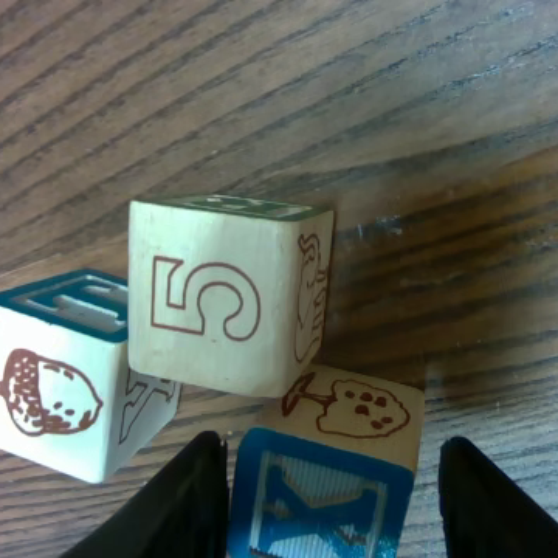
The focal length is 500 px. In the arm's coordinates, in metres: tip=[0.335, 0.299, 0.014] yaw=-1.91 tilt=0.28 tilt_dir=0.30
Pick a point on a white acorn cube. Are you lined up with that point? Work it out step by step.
White acorn cube: at (73, 411)
Where the gripper would land: (344, 461)
Offset right in the picture ≈ -0.050 m
Offset up in the picture ≈ 0.009 m
Picture right, in the arm's axes = (cos(yaw), sin(yaw)) = (cos(-1.91), sin(-1.91)) = (-0.333, -0.943)
Picture up, in the arm's axes = (-sin(yaw), cos(yaw)) = (0.943, -0.333)
Move = offset right × picture right + offset up × picture up = -0.050 × (-0.333, -0.943) + 0.009 × (0.943, -0.333) = (0.025, 0.044) m
Target = tip + move = (0.335, 0.299) + (0.025, 0.044) = (0.360, 0.343) m
Distance to move = √(0.025² + 0.044²) = 0.051 m
Lined up (within 0.02 m)? 0.051 ≥ 0.02, so no
